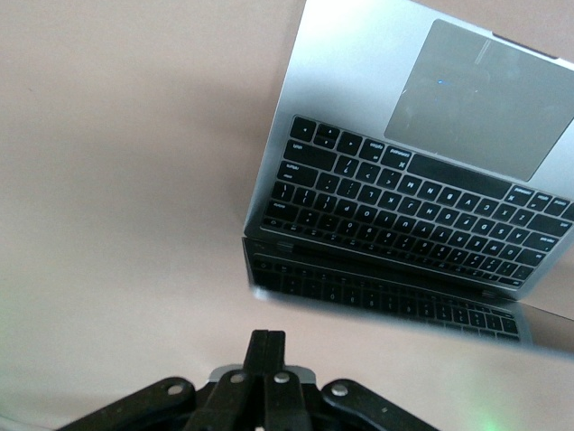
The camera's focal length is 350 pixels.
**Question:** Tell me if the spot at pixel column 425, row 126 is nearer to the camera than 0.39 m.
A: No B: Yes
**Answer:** B

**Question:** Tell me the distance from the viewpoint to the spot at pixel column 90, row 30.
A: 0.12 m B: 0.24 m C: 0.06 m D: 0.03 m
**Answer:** B

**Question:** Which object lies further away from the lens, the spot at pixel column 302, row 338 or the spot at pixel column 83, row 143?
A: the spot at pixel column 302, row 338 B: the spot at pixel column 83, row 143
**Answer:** A

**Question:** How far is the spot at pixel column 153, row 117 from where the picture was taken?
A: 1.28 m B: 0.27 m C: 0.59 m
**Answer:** B

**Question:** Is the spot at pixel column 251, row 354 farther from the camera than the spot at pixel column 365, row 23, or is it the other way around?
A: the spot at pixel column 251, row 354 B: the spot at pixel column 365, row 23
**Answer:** B

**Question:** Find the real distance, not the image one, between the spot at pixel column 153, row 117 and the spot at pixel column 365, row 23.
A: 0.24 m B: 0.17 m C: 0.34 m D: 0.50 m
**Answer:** B

